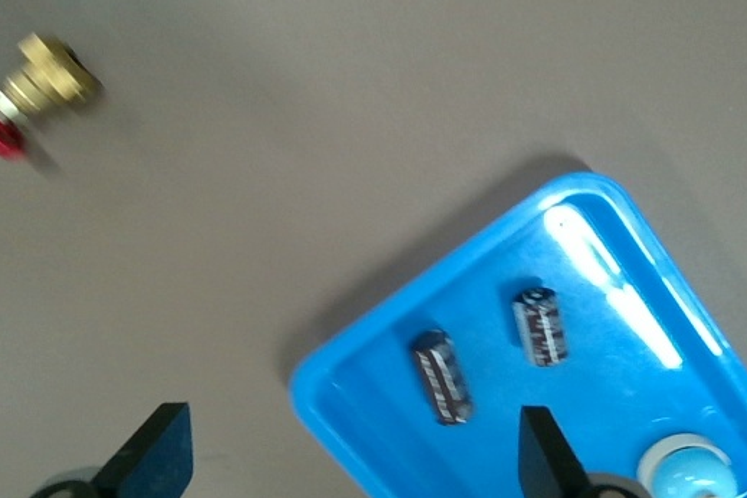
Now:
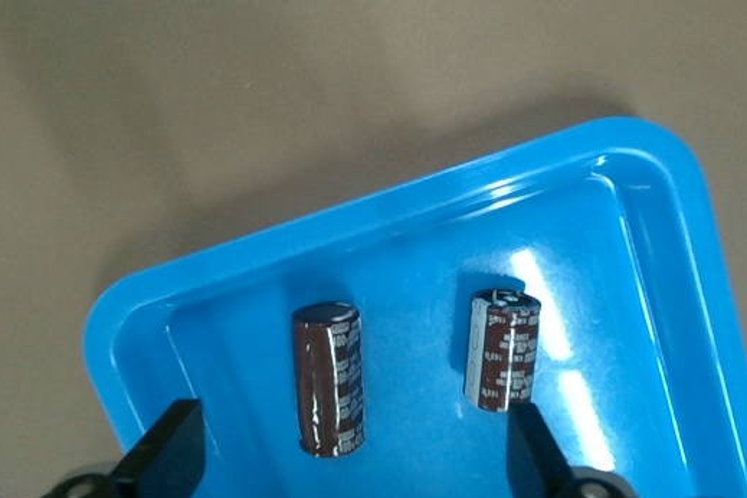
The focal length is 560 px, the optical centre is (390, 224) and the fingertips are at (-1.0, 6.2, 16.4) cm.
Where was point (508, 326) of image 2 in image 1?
[539, 314]
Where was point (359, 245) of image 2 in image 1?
[433, 293]
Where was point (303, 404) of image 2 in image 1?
[431, 398]
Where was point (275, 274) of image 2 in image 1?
[389, 327]
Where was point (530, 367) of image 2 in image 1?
[560, 333]
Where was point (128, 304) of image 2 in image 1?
[309, 375]
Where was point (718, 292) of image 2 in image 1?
[661, 258]
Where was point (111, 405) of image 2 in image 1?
[320, 436]
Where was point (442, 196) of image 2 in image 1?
[476, 255]
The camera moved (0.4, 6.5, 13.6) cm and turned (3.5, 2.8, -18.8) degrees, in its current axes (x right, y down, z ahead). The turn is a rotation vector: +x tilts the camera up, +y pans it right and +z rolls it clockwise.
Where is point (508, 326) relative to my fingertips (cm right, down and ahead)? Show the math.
Same point in image 1: (539, 314)
Lens distortion: small
With the camera's turn undone = (539, 314) rotated by (-3.5, -2.8, 18.8) degrees = (470, 387)
Disparity in y = 387 - 326 = 61 px
Pixels from centre = 387 - 224 = 163 px
Depth = (focal length * move down - pixels from centre * move ahead) / disparity = (560 * 6.5 - 163 * 13.6) / 61 = (3640 - 2216.8) / 61 = 1423.2 / 61 = 23.3 cm
Right of the camera = (x - centre x) * depth / focal length = (508 - 390) * 23.3 / 560 = 4.9 cm
Down from the camera = (y - centre y) * depth / focal length = (326 - 224) * 23.3 / 560 = 4.2 cm
Offset = (right, down, depth) - fingertips = (4.9, 4.2, 23.3) - (-1.0, 6.2, 16.4) = (5.9, -2.0, 6.9) cm
Would the fingertips close on that exact spot? no
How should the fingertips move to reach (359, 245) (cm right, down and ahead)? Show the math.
Same point in image 1: (433, 293)
Lens distortion: small
With the camera's turn undone = (433, 293) rotated by (-3.5, -2.8, 18.8) degrees = (376, 333)
Disparity in y = 333 - 245 = 88 px
Pixels from centre = 333 - 224 = 109 px
Depth = (focal length * move down - pixels from centre * move ahead) / disparity = (560 * 6.5 - 109 * 13.6) / 88 = (3640 - 1482.4) / 88 = 2157.6 / 88 = 24.5 cm
Right of the camera = (x - centre x) * depth / focal length = (359 - 390) * 24.5 / 560 = -1.4 cm
Down from the camera = (y - centre y) * depth / focal length = (245 - 224) * 24.5 / 560 = 0.9 cm
Offset = (right, down, depth) - fingertips = (-1.4, 0.9, 24.5) - (-1.0, 6.2, 16.4) = (-0.4, -5.3, 8.1) cm
Would the fingertips close on that exact spot? no
